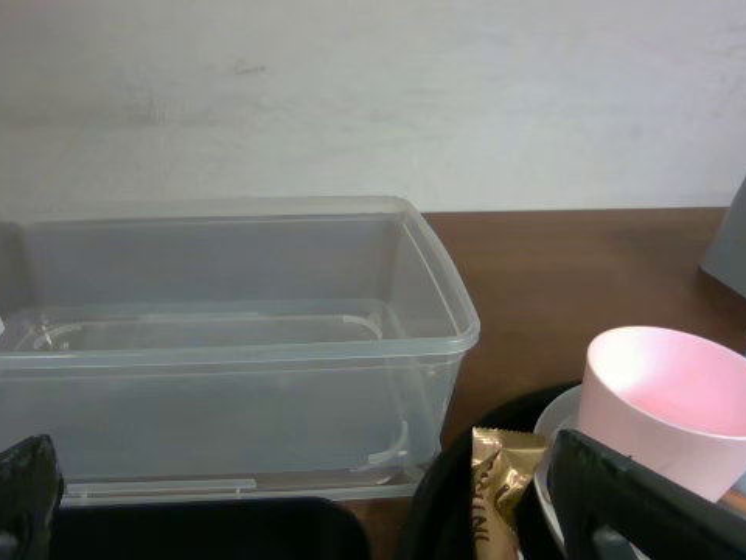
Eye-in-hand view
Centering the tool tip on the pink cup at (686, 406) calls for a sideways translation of 19.2cm to the right.
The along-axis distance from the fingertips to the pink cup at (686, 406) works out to 13.0cm.
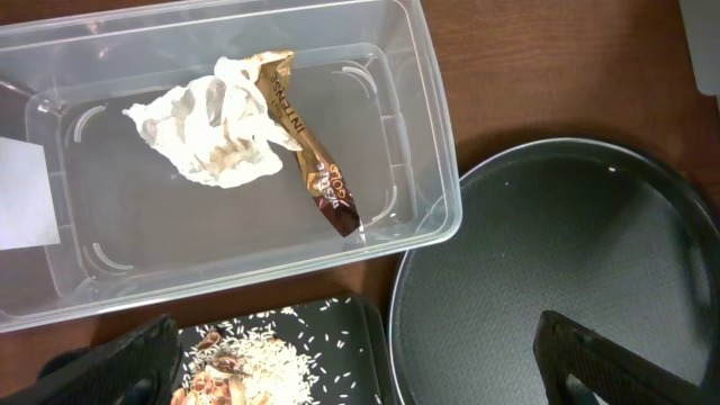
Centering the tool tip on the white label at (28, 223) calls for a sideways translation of 24.7cm to the left.
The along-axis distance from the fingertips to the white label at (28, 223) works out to 16.4cm.
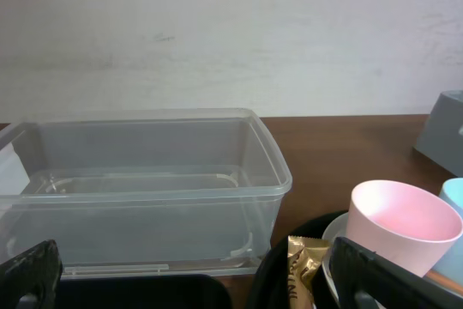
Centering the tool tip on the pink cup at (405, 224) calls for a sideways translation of 19.2cm to the right.
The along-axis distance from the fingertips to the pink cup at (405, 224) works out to 13.0cm.
